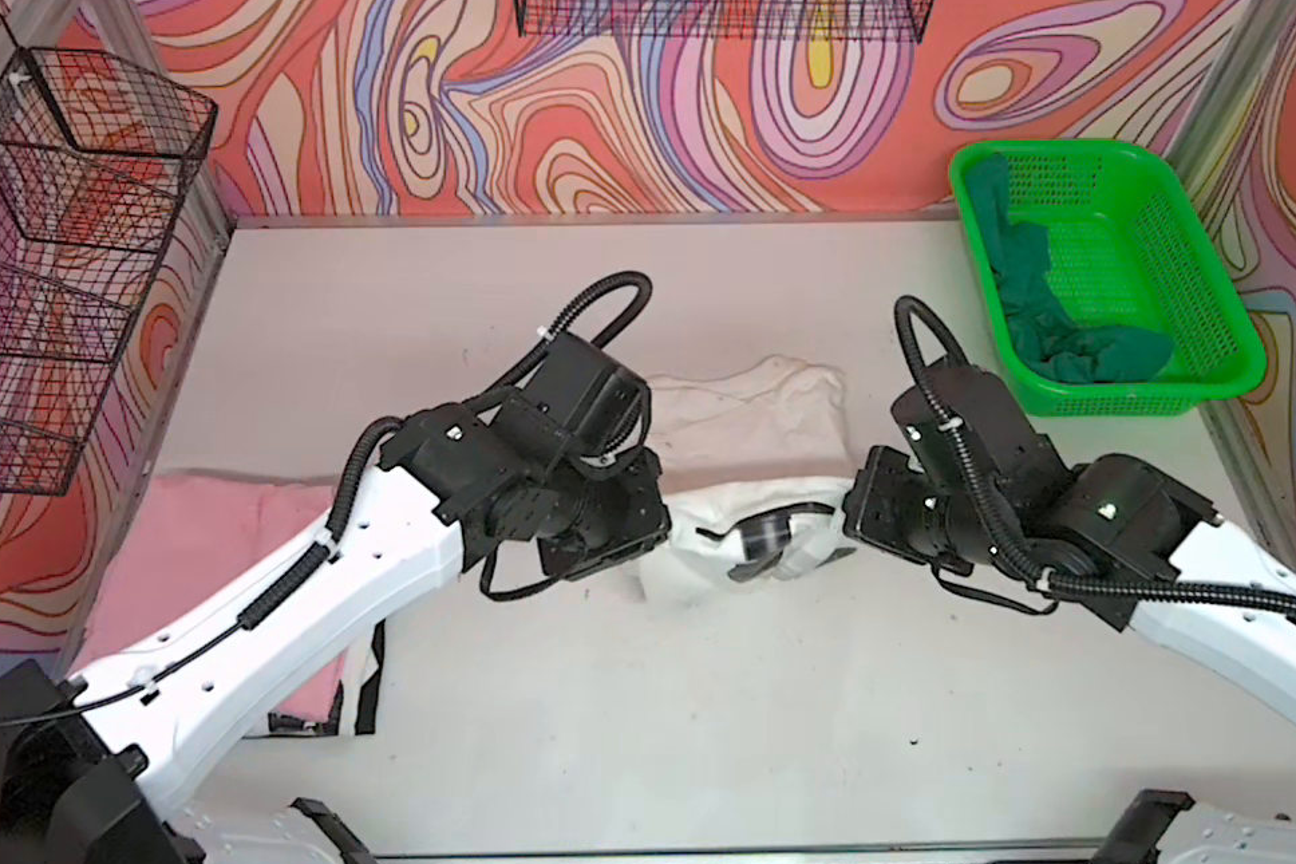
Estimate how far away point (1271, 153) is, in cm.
107.2
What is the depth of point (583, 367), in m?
0.591
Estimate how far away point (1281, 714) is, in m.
0.482
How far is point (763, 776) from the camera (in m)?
0.823
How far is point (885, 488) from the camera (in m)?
0.680
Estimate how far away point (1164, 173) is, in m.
1.187
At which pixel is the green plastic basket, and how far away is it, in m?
(1079, 253), 1.215 m
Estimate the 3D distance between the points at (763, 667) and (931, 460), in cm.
37.9
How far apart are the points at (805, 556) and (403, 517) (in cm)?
42.7
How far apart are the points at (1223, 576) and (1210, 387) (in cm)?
54.4
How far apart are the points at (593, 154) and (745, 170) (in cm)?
19.2
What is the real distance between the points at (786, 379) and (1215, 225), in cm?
57.0
